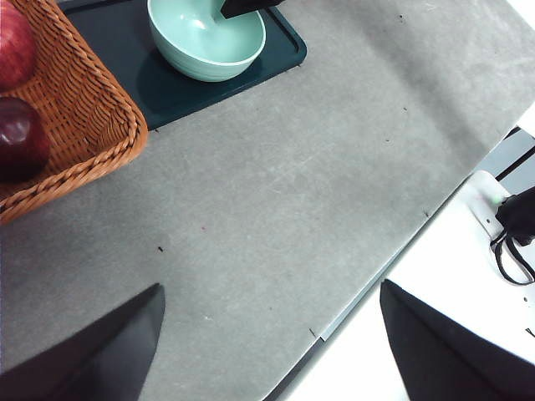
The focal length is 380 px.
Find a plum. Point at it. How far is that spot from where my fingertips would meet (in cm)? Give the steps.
Where the fingertips would meet: pixel (276, 292), depth ≈ 12.3 cm
Plum: pixel (18, 138), depth ≈ 27.1 cm
Forward = object depth - fingertip depth = 27.1 - 12.3 = 14.8 cm
Right of the fingertips ≈ -18.2 cm
Down from the fingertips ≈ -7.4 cm
Total distance = sqrt(forward^2 + right^2 + down^2) = sqrt(14.8^2 + (-18.2)^2 + (-7.4)^2) = 24.6 cm
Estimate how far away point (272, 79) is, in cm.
47.1
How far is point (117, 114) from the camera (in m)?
0.312
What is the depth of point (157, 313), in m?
0.115
